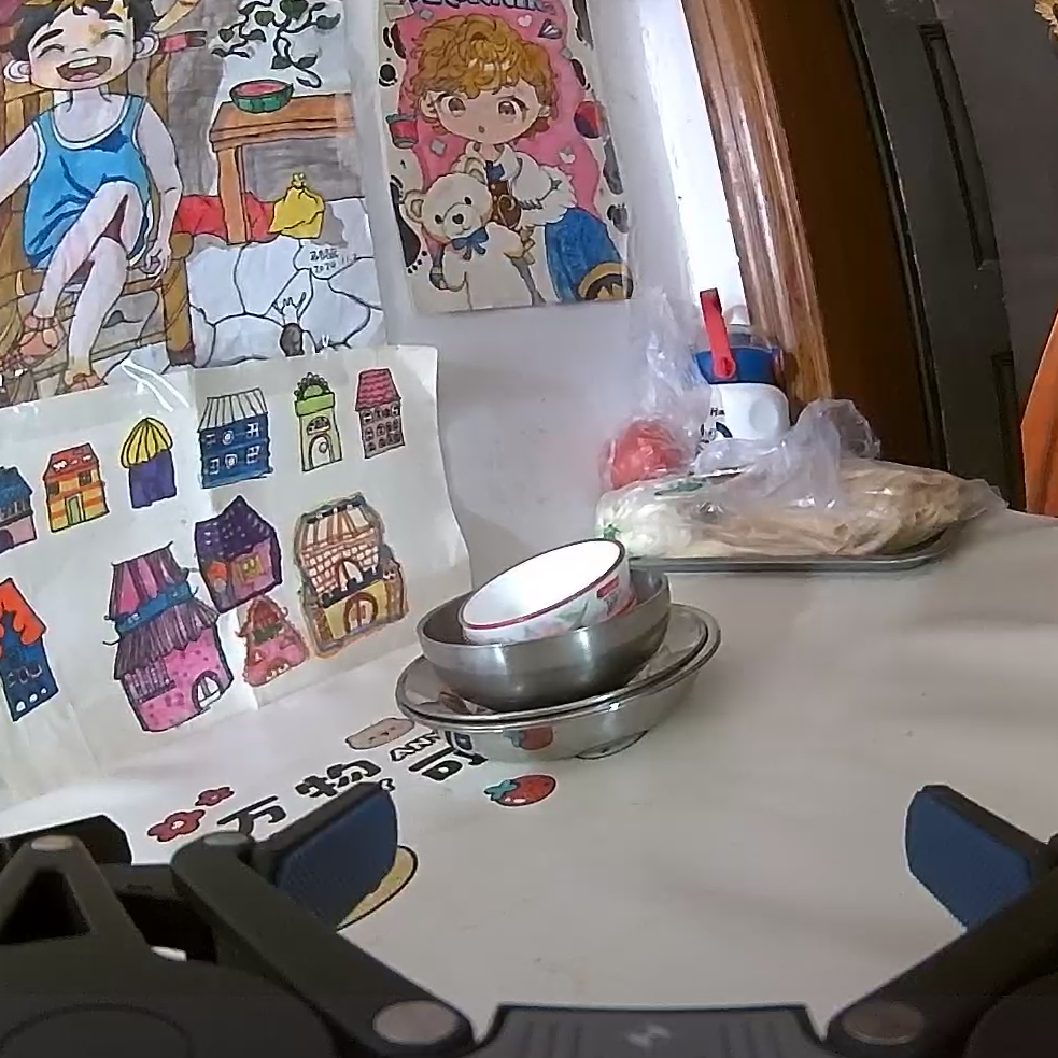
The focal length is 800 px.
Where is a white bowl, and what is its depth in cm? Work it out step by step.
Position in the image: (573, 586)
Edges: (461, 623), (628, 568)
Span in pixels = √((628 − 461)² + (623 − 568)²) = 176 px
True span ≈ 8.9 cm
Distance = focal length × true span ÷ span in pixels = 800 × 8.9 ÷ 176 = 40.5 cm
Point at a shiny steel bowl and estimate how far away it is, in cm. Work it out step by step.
Position in the image: (578, 664)
Edges: (428, 661), (665, 631)
Span in pixels = √((665 − 428)² + (661 − 631)²) = 239 px
True span ≈ 11.2 cm
Distance = focal length × true span ÷ span in pixels = 800 × 11.2 ÷ 239 = 37.5 cm
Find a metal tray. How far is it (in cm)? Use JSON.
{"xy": [937, 547], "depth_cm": 52.9}
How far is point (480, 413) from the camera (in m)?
0.627
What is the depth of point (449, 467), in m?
0.610
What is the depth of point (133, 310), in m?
0.411
